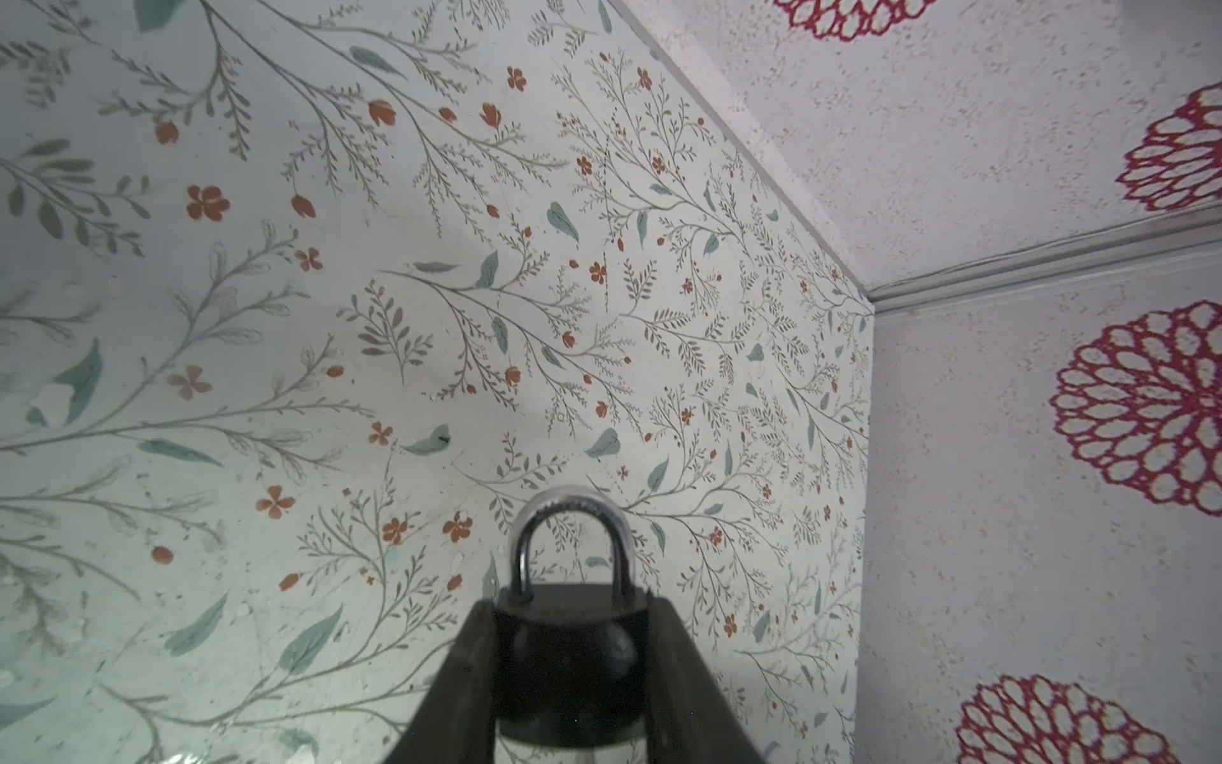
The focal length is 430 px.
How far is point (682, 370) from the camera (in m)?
0.38
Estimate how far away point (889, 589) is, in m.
0.56
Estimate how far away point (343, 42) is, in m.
0.24
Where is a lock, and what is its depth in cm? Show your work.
Pixel: (570, 629)
Edge pixels: (494, 617), (647, 617)
Span in pixels = 647 - 494 = 153 px
Physical span ~ 3.2 cm
Distance = focal length * physical span / span in pixels = 430 * 3.2 / 153 = 9.0 cm
